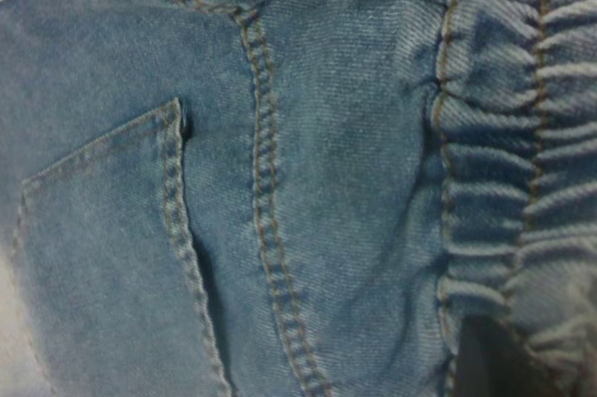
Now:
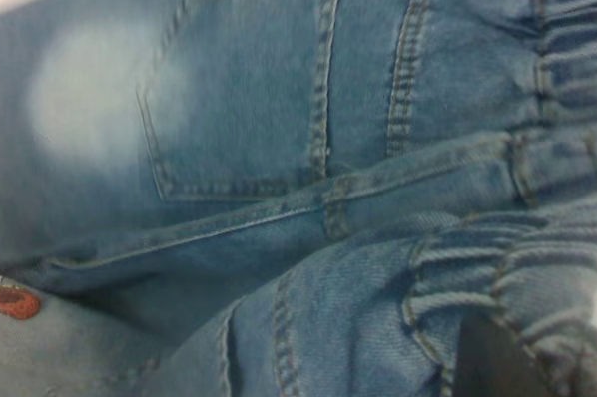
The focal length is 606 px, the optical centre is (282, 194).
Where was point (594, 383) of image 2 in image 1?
on the gripper
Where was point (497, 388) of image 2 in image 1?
on the gripper
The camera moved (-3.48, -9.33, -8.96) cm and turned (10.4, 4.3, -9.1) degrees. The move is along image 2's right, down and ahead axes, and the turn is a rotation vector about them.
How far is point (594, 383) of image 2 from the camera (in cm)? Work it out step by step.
Same point in image 1: it moves with the camera, so can't triangulate
Estimated depth ~ 9.7 cm
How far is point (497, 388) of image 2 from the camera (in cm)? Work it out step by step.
Same point in image 1: it moves with the camera, so can't triangulate
Estimated depth ~ 9.6 cm
